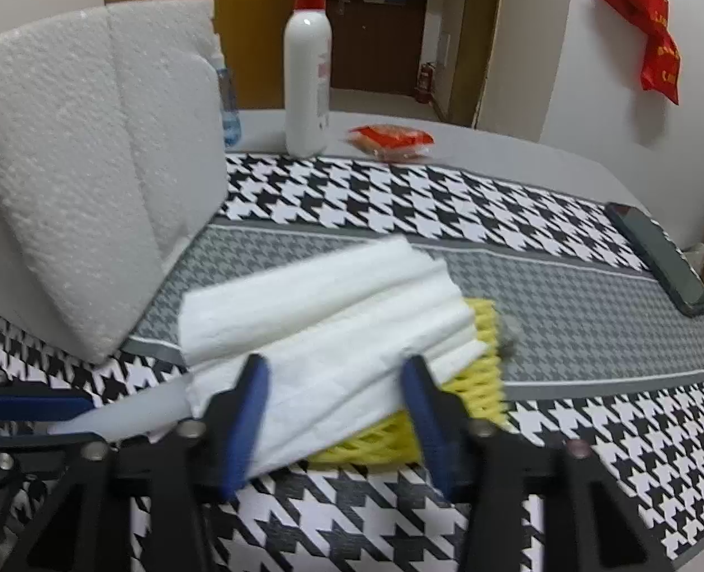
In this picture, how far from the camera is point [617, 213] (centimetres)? 26.9
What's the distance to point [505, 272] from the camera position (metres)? 0.208
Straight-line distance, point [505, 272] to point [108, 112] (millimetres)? 235
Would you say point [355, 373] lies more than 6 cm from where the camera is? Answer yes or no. Yes.
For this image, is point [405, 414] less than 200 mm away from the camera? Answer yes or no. Yes.
